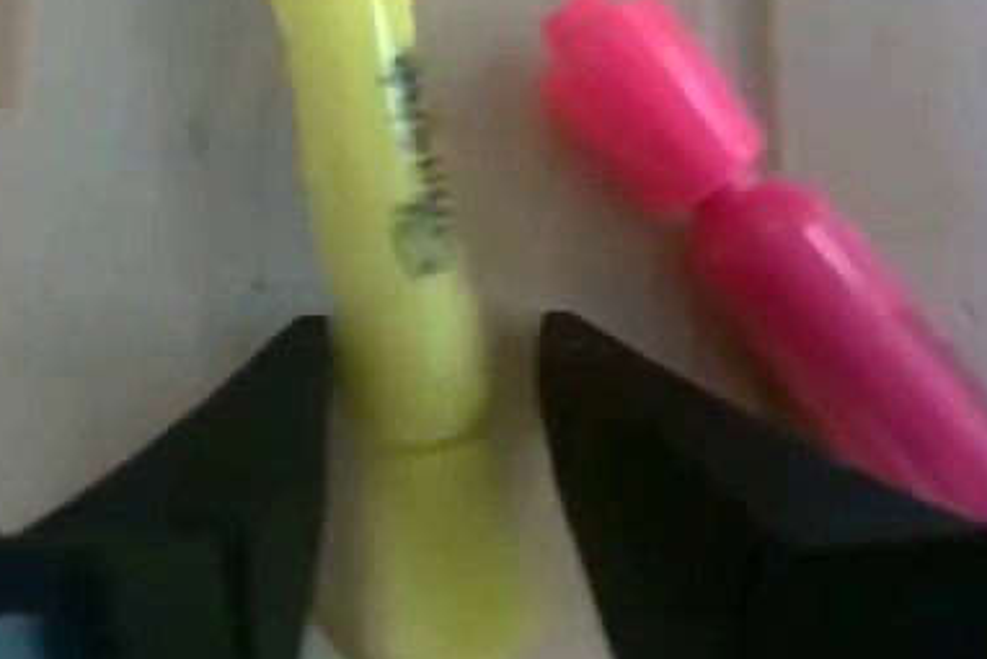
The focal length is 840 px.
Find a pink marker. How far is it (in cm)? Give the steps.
Position in the image: (642, 96)
Opposite edges: (740, 323), (853, 229)
Apparent size = √((853 - 740)² + (323 - 229)²) = 147 px
Real size ≈ 1.6 cm
Depth = focal length · real size / apparent size = 840 · 1.6 / 147 = 9.1 cm
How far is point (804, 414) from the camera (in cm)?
9.9
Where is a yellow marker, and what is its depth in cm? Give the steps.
Position in the image: (445, 611)
Opposite edges: (314, 227), (447, 206)
Apparent size = √((447 - 314)² + (227 - 206)²) = 135 px
Real size ≈ 1.5 cm
Depth = focal length · real size / apparent size = 840 · 1.5 / 135 = 9.3 cm
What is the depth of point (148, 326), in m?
0.108
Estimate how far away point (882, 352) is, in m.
0.089
